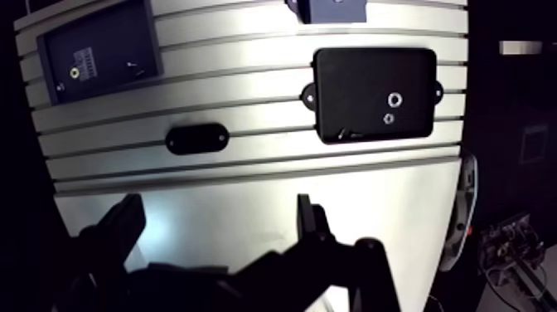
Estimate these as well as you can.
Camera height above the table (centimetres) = 48.0
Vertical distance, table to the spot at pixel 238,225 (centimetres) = 0.0
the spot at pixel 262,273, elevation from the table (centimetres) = 40.4
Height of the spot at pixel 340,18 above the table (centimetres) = 7.1
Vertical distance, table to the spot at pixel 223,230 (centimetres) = 0.0
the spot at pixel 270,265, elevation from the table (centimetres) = 39.9
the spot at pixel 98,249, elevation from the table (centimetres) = 39.3
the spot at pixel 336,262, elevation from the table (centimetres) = 38.4
